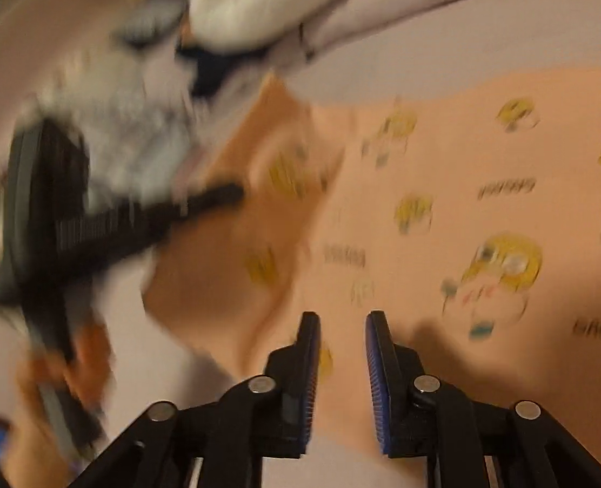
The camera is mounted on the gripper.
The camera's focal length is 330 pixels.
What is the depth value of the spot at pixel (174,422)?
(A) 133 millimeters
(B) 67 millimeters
(B)
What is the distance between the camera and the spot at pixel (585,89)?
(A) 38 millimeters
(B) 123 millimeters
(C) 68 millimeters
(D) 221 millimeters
(B)
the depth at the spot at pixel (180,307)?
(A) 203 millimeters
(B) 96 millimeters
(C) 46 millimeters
(A)
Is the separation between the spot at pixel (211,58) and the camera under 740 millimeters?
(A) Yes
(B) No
(A)
